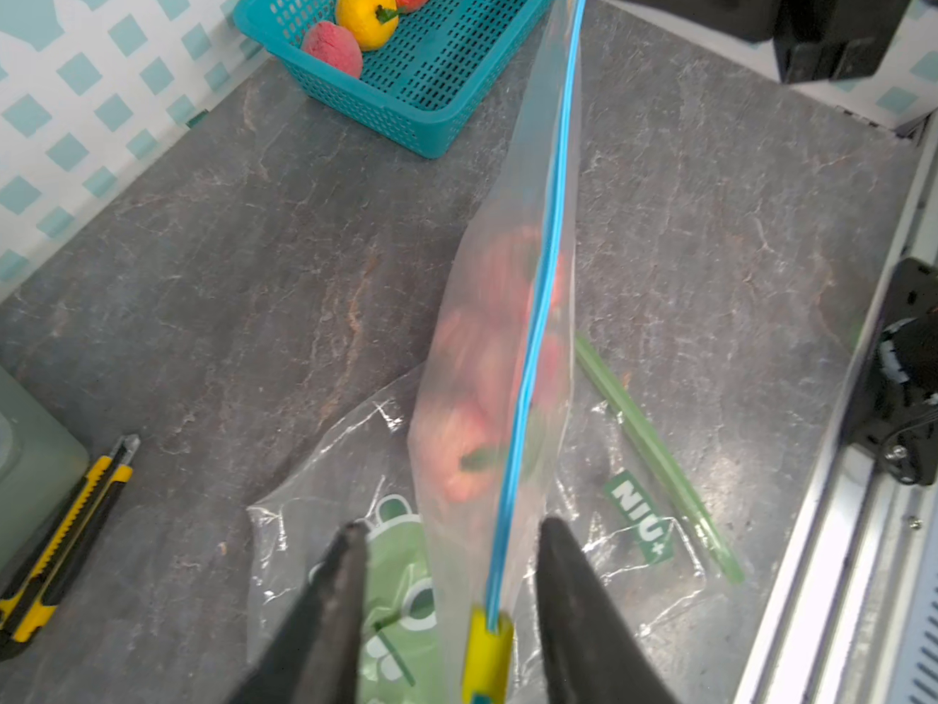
**how far sideways is the yellow slider seen at (487, 654) from the tool tip
Answer in a sentence.**
Measured sideways from the fingers, the position of the yellow slider seen at (487, 654) is 0.3 inches right.

